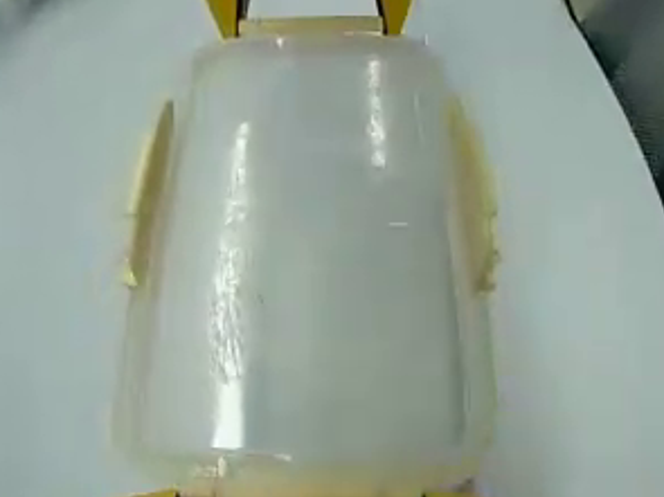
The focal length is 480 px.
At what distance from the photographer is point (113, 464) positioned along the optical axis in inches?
8.84

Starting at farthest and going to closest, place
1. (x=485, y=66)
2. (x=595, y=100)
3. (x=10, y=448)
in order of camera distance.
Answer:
(x=485, y=66), (x=595, y=100), (x=10, y=448)

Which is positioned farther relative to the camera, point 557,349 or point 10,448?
point 10,448

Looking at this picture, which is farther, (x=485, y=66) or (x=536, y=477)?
(x=485, y=66)

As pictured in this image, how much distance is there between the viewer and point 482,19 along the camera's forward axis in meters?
0.333

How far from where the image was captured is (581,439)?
190mm

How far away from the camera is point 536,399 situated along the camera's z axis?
0.204m

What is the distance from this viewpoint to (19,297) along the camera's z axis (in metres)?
0.292

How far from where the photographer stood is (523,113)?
282mm

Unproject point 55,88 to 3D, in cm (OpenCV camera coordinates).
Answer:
(-28.1, -16.7, 41.0)

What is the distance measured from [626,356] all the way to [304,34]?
215 mm

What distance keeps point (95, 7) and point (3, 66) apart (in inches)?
5.85

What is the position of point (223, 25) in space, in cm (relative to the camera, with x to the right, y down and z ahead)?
(-4.5, -9.4, 18.2)

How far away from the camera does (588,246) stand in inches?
9.19

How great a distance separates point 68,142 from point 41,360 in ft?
0.635

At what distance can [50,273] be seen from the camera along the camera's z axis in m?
0.295

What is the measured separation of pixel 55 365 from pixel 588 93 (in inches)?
15.61

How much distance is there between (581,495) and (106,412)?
254 millimetres

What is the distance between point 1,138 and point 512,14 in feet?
1.618

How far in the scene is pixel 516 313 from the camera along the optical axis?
0.738 ft

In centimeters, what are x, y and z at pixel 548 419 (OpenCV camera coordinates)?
(10.2, 7.9, 19.8)

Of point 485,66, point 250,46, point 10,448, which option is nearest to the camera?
point 250,46

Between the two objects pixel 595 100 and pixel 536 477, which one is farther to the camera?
pixel 595 100
